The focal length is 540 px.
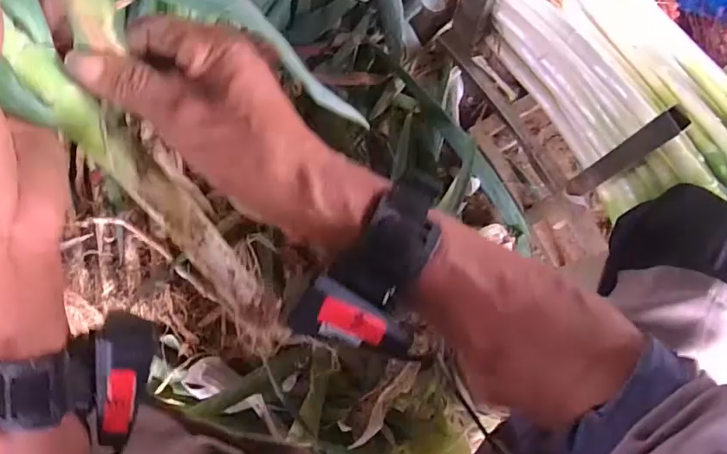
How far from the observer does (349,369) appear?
2.240 ft

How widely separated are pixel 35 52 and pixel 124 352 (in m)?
0.164

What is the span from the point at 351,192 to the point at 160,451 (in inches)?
9.17

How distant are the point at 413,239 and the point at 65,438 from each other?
0.663 ft

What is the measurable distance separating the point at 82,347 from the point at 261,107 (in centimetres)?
14.9

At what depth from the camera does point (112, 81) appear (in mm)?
244

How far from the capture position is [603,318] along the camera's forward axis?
277mm

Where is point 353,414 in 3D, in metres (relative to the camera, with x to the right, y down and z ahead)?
(-0.008, 0.236, 0.651)

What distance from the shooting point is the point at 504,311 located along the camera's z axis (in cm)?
27.1

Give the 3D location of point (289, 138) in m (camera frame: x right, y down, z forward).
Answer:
(-0.034, -0.044, 0.257)

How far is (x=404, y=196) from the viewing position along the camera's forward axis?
0.265 metres

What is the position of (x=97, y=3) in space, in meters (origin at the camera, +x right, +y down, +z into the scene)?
(-0.117, -0.114, 0.218)

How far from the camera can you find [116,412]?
233mm

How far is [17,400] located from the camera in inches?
7.53

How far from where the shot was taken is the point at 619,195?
0.636m

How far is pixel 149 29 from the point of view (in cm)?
25.1
